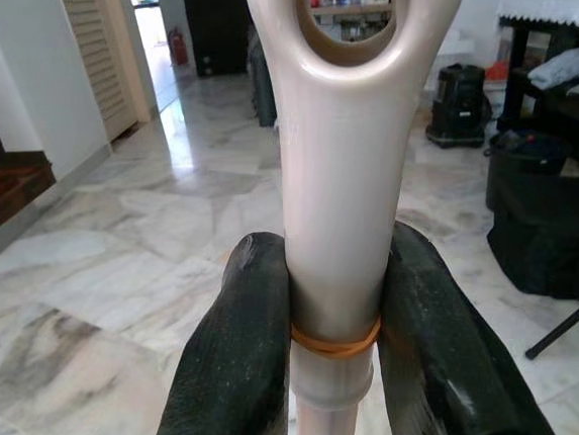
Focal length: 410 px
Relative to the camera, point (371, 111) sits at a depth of 0.060 m.
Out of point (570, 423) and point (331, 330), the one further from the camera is point (570, 423).
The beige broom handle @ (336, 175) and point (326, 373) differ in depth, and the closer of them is the beige broom handle @ (336, 175).
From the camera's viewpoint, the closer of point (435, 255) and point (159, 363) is point (435, 255).
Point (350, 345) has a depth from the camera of 0.084 m.
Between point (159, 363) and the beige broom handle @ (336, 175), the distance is 1.120 m.
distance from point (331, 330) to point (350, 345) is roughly 0.006 m
